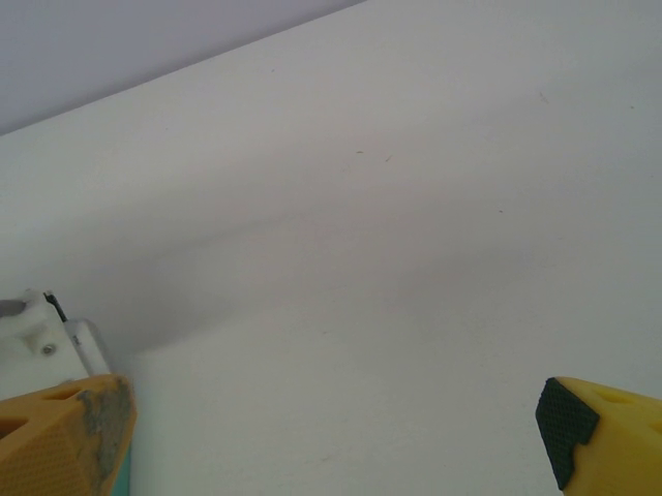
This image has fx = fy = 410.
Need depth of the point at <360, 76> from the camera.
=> About 41.2 centimetres from the camera.
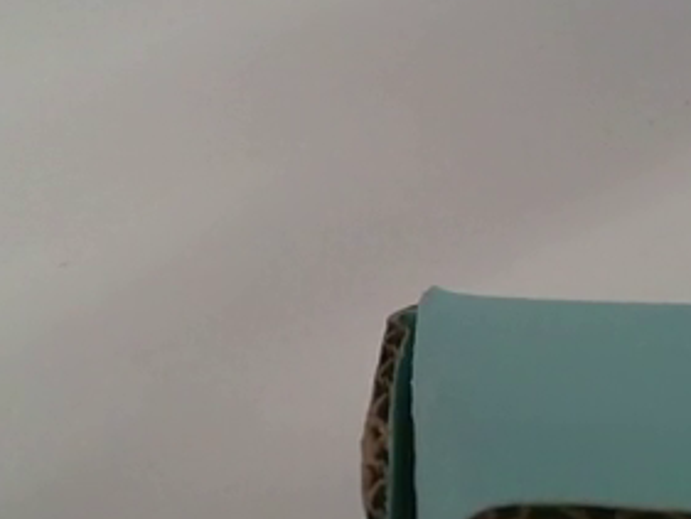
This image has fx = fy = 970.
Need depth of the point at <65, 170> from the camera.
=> About 24.0 centimetres from the camera.
